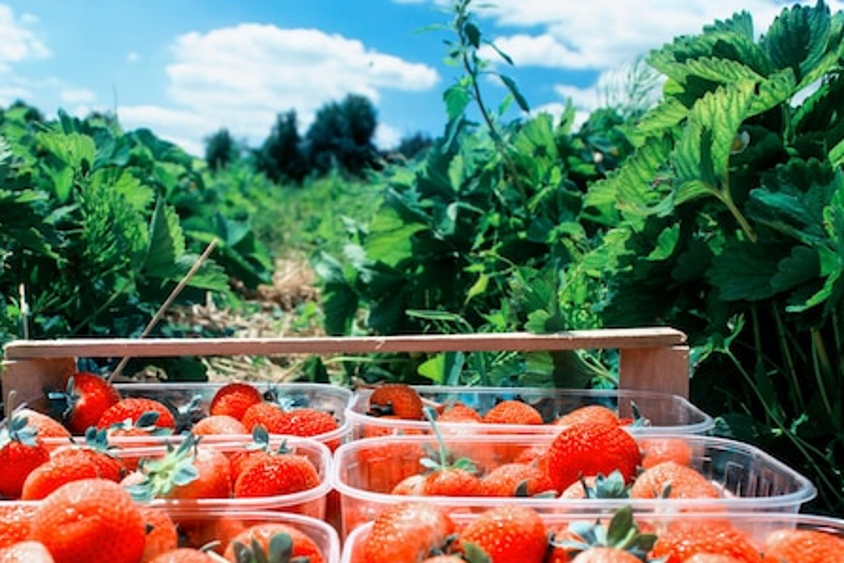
Operator: What's the overall length of the clear plastic container at (491, 450)?
Robot: 212 mm
Operator: Could you tell me how long the wooden basket is in the real world?
Robot: 345 mm
Operator: Between the ripe strawberry at (91, 535) and the clear plastic container at (491, 450), how far is it?
Robot: 207 mm
Operator: the ripe strawberry at (91, 535) or the wooden basket nearer to camera
Robot: the ripe strawberry
